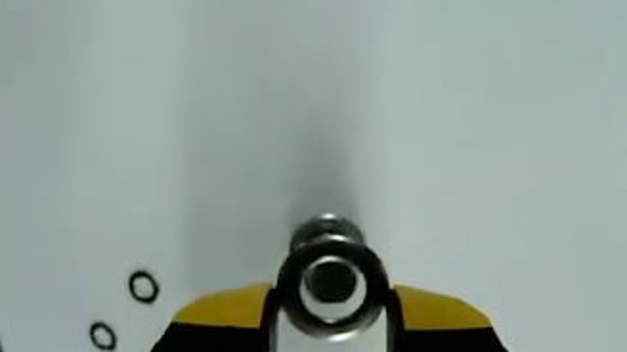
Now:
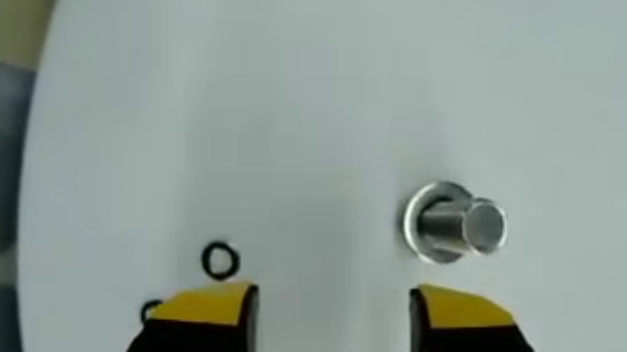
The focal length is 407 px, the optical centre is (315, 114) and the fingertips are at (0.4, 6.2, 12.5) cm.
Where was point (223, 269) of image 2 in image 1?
[148, 293]
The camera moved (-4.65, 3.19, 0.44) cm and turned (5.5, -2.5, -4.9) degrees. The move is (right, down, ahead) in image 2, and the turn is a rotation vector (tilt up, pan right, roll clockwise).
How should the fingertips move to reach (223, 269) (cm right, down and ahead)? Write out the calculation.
Match in image 1: (148, 293)
Lens distortion: too large to triangulate
Depth by eye ≈ 18.0 cm
Right of the camera ≈ -4.4 cm
Down from the camera ≈ 7.4 cm
Offset = (right, down, depth) - fingertips = (-4.4, 7.4, 18.0) - (0.4, 6.2, 12.5) = (-4.8, 1.2, 5.5) cm
Would the fingertips close on that exact spot? no
